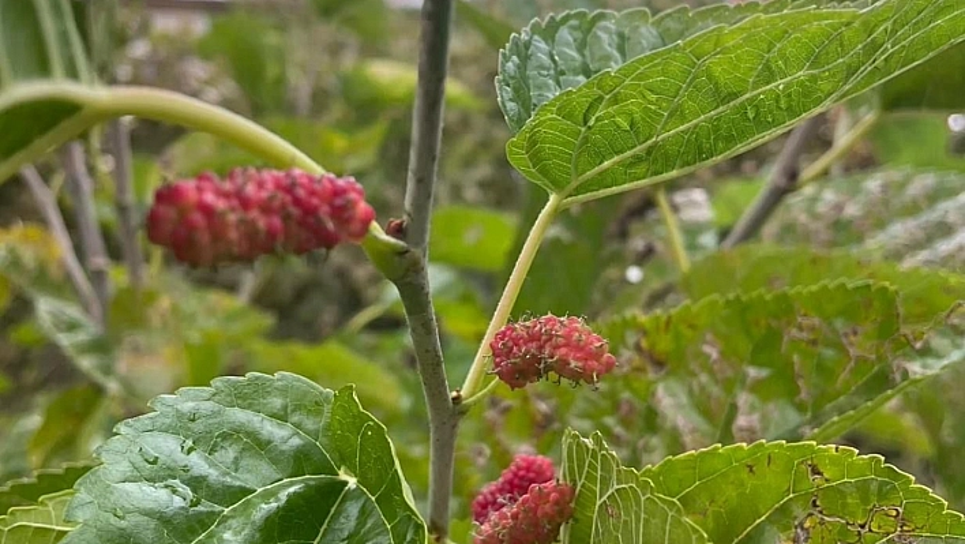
- Tell me how long the pink unripe mulberry at (256, 214) is, end to end. No need to be exact. Don't use digits.
- Three centimetres.
- Grasp planning: width of the pink unripe mulberry at (256, 214)? No need to be exact. Don't use digits.
- One centimetre.
- closest to cam between the green leaf at (769, 359) and the pink unripe mulberry at (256, 214)?
- The pink unripe mulberry.
